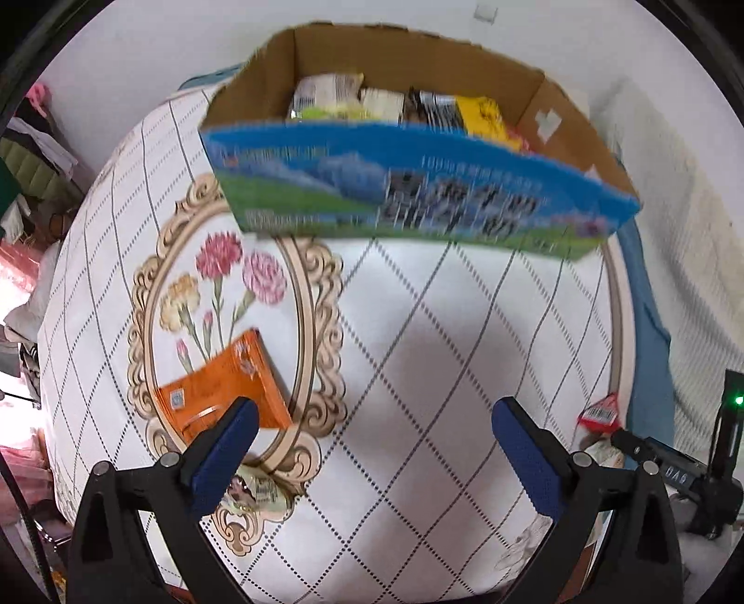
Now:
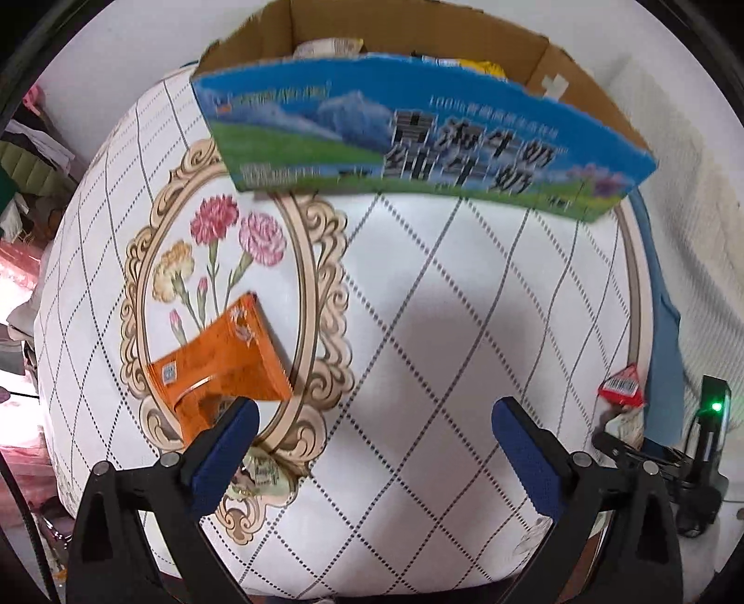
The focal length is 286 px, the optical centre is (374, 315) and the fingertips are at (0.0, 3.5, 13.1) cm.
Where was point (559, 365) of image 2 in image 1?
[538, 397]
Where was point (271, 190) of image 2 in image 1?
[273, 232]
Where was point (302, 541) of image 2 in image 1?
[297, 554]
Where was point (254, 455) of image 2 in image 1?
[255, 475]
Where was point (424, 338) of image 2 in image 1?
[411, 375]
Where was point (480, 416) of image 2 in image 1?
[461, 443]
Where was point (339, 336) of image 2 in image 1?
[334, 371]
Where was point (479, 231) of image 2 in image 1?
[466, 275]
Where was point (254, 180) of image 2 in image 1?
[258, 224]
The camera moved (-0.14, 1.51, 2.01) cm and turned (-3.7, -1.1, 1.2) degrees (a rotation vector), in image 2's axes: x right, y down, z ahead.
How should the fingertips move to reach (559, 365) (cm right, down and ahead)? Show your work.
In image 1: (538, 397)
Lens distortion: too large to triangulate
Depth by eye: about 19.4 cm
Right of the camera: about 14.9 cm
Down from the camera: about 4.1 cm
Offset = (right, down, depth) - fingertips = (14.9, 4.1, 19.4) - (0.0, 3.5, 13.1) = (14.9, 0.6, 6.3) cm
Would the fingertips close on that exact spot? no
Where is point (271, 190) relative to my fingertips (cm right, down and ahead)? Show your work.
In image 1: (273, 232)
Lens distortion: too large to triangulate
Depth by eye: about 18.9 cm
Right of the camera: about -7.7 cm
Down from the camera: about -9.3 cm
Offset = (right, down, depth) - fingertips = (-7.7, -9.3, 18.9) - (0.0, 3.5, 13.1) = (-7.7, -12.8, 5.8) cm
Would the fingertips close on that exact spot? no
